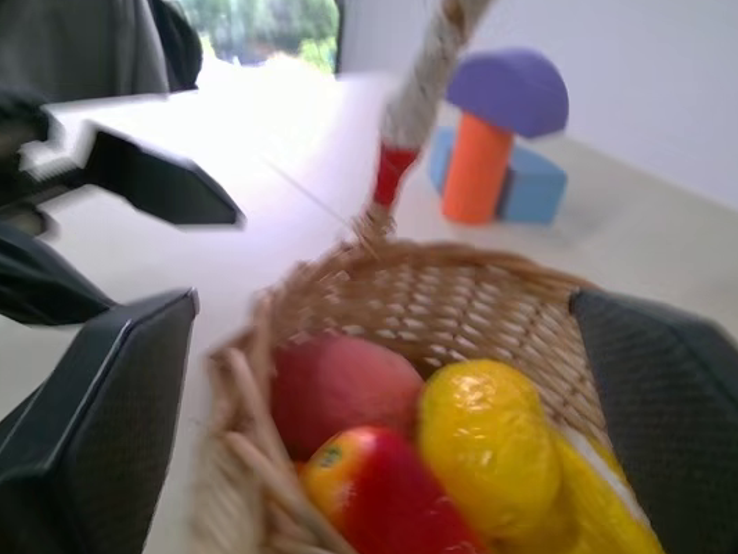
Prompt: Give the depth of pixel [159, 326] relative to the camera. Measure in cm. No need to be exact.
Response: 8

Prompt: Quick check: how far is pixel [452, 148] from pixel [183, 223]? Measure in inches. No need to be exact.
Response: 14

